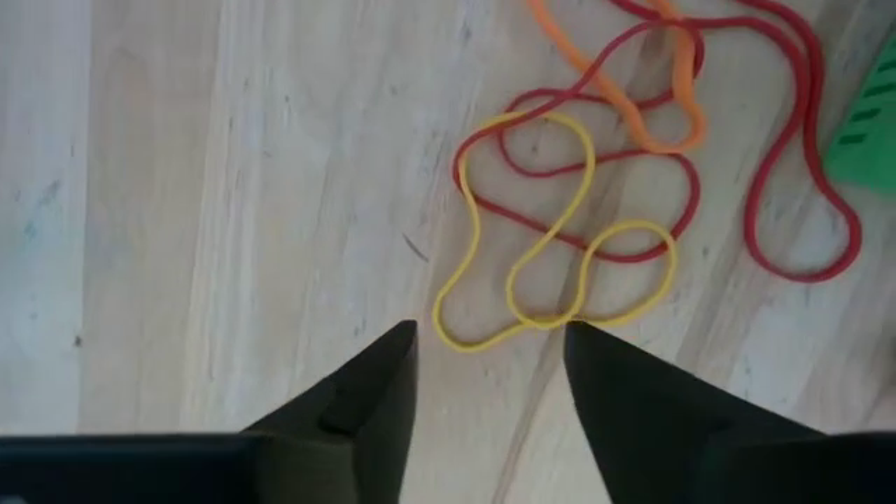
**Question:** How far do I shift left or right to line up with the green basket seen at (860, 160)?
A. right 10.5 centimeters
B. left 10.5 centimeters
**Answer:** A. right 10.5 centimeters

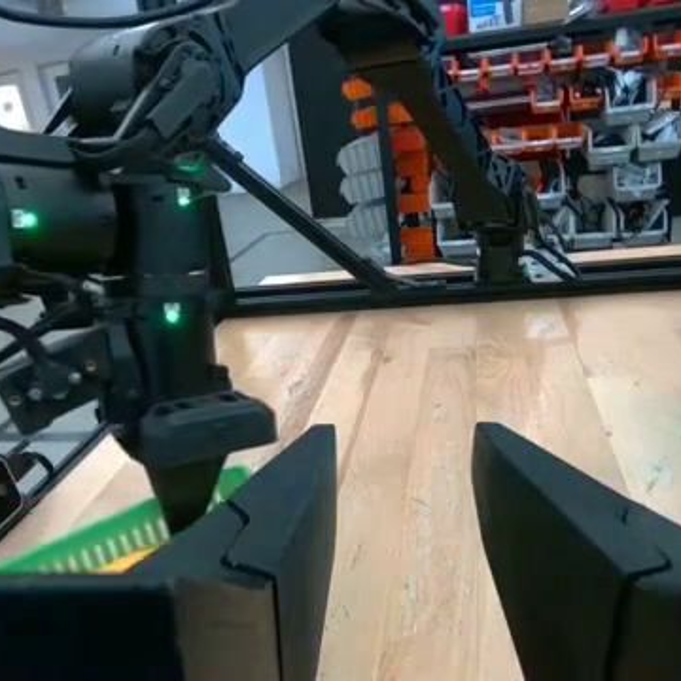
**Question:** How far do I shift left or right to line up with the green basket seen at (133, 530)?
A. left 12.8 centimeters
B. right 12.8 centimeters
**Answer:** A. left 12.8 centimeters

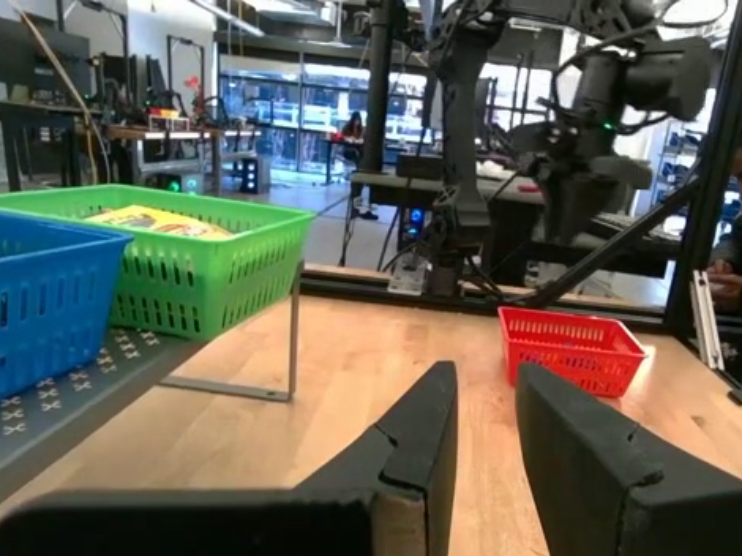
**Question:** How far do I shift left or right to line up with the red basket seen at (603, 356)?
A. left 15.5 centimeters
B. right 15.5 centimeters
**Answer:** B. right 15.5 centimeters

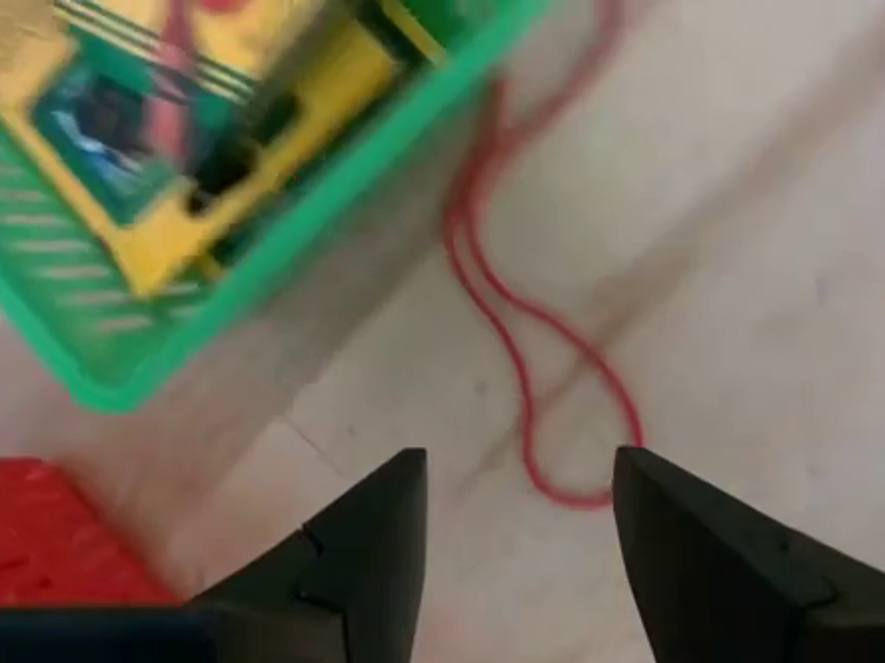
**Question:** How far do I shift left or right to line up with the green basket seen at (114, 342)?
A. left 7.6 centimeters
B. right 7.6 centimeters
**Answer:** A. left 7.6 centimeters

